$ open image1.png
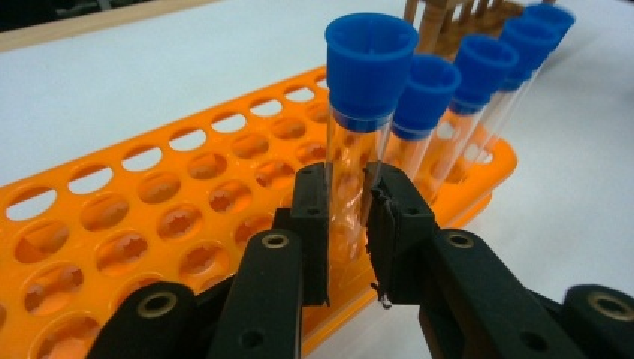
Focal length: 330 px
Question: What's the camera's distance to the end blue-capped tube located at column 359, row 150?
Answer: 7.2 centimeters

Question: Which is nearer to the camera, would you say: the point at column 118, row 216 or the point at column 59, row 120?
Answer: the point at column 118, row 216

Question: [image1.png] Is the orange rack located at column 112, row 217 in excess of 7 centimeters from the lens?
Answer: yep

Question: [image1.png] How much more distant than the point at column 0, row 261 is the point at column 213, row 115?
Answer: 5.6 centimeters

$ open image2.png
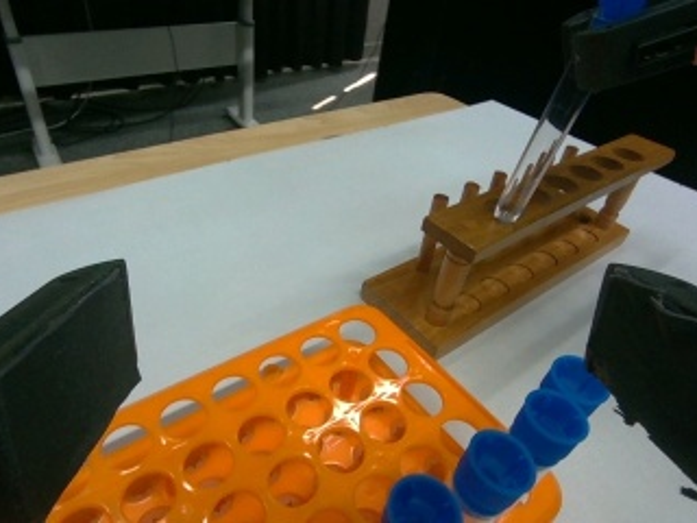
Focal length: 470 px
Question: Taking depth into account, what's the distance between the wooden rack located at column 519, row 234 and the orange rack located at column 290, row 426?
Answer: 15.5 centimeters

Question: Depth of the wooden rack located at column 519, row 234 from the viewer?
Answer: 25.6 centimeters

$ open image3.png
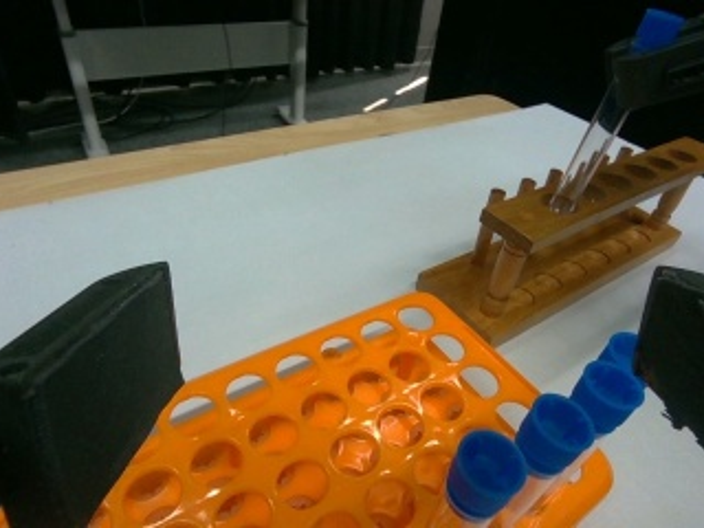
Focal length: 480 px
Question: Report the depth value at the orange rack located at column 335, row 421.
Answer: 19.7 centimeters

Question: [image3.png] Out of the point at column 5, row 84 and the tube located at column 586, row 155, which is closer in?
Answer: the tube located at column 586, row 155

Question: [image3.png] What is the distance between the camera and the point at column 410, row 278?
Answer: 33.9 centimeters

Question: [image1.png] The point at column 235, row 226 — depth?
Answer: 12.9 centimeters

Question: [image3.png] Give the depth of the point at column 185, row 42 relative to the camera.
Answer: 161.5 centimeters

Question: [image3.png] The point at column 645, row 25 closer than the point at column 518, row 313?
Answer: yep

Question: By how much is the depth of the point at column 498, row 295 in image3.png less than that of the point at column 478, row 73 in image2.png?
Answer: 106.3 centimeters

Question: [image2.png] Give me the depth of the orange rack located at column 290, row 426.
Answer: 18.7 centimeters

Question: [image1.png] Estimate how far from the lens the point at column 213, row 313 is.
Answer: 6.7 centimeters

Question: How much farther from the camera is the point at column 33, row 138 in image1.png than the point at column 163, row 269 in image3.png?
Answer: 14.6 centimeters

